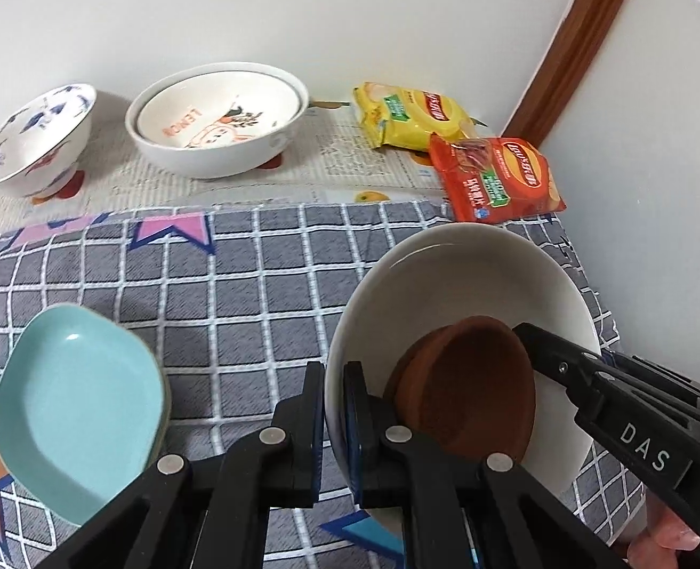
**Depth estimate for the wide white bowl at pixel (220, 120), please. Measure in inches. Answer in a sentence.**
Along the camera's viewing axis, the wide white bowl at pixel (220, 120) is 13.5in out.

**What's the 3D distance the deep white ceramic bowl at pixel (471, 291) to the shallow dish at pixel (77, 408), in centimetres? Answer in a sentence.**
Between the deep white ceramic bowl at pixel (471, 291) and the shallow dish at pixel (77, 408), the distance is 27.3cm.

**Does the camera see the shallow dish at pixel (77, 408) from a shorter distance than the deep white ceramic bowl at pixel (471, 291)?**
no

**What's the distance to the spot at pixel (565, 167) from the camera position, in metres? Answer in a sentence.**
The depth of the spot at pixel (565, 167) is 0.486m.

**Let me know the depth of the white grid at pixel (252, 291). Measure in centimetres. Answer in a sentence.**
From the lens, the white grid at pixel (252, 291) is about 25.9cm away.

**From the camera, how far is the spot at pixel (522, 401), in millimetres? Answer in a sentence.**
The spot at pixel (522, 401) appears at a camera distance of 117mm.

